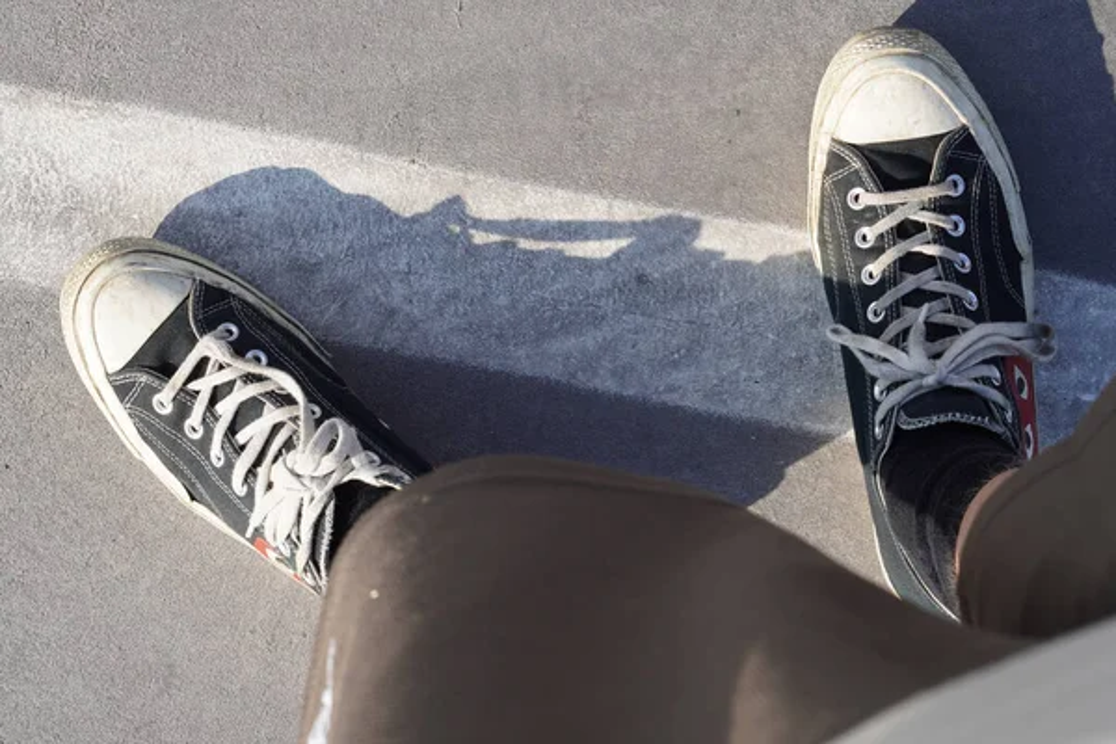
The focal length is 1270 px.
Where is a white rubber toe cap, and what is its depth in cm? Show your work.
Position in the image: (895, 110)
Endpoints: (839, 116), (949, 105)
Apparent size = sqrt((949 - 839)**2 + (116 - 105)**2) = 111 px
Physical size ~ 5.2 cm
Distance = focal length * physical size / apparent size = 1270 * 5.2 / 111 = 59.5 cm
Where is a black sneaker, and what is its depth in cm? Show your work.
Position in the image: (921, 268)
Endpoints: (899, 28), (949, 614)
Apparent size = sqrt((949 - 899)**2 + (614 - 28)**2) = 588 px
Physical size ~ 27.7 cm
Distance = focal length * physical size / apparent size = 1270 * 27.7 / 588 = 59.8 cm
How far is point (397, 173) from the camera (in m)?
0.610
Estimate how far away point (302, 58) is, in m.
0.607
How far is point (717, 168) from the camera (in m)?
0.605
